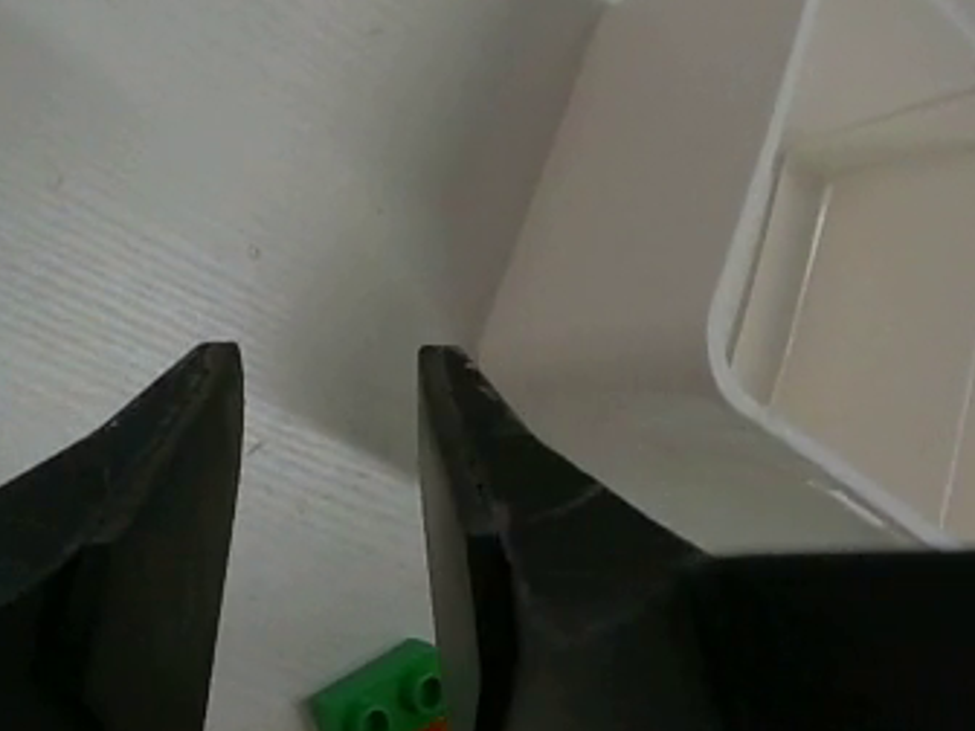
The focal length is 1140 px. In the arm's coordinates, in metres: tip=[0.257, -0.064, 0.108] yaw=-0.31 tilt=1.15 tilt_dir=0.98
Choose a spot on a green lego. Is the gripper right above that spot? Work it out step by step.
Green lego: pixel (378, 706)
Spot straight below the gripper: (90, 403)
Offset right in the picture ≈ 0.065 m
Offset up in the picture ≈ -0.066 m
Picture right, in the arm's axes = (cos(yaw), sin(yaw)) = (cos(-0.31), sin(-0.31)) = (0.952, -0.305)
Picture up, in the arm's axes = (-sin(yaw), cos(yaw)) = (0.305, 0.952)
Move = offset right × picture right + offset up × picture up = 0.065 × (0.952, -0.305) + (-0.066) × (0.305, 0.952) = (0.042, -0.083) m
Goal = tip + move = (0.257, -0.064) + (0.042, -0.083) = (0.299, -0.147) m
Length of the move = √(0.042² + (-0.083)²) = 0.093 m
Lined up (within 0.02 m)? 0.093 ≥ 0.02, so no
